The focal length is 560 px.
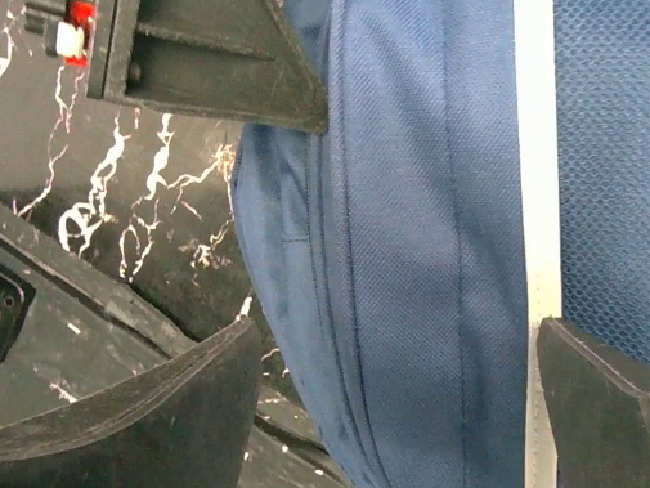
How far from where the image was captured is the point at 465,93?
0.489 ft

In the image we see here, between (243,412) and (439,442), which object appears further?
(439,442)

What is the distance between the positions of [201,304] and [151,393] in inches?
11.12

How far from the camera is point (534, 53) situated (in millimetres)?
141

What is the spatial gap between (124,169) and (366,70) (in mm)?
263

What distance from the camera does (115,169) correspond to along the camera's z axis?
1.272ft

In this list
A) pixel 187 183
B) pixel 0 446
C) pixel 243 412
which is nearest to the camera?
pixel 0 446

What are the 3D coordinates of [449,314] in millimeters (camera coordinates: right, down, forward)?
(38, 22, 167)

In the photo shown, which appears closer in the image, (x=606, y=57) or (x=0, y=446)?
(x=0, y=446)

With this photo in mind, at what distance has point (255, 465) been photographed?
37.4 cm

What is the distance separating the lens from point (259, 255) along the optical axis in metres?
0.244

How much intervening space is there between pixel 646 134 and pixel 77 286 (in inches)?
14.82

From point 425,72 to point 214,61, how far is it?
2.96 inches

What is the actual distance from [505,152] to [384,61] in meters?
0.044

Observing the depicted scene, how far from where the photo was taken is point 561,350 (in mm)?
119

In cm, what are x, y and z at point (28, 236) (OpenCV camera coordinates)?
(-20.2, -0.5, 41.9)

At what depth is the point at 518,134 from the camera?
0.144 metres

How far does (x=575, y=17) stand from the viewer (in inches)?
5.53

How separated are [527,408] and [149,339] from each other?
11.68 inches

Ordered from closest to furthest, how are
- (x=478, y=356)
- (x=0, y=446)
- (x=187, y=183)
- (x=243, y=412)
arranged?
(x=0, y=446) < (x=243, y=412) < (x=478, y=356) < (x=187, y=183)

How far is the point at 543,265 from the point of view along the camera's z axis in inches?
5.78

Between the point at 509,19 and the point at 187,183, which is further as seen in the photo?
the point at 187,183

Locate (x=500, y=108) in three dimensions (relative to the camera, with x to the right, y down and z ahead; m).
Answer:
(0.047, -0.036, 0.146)
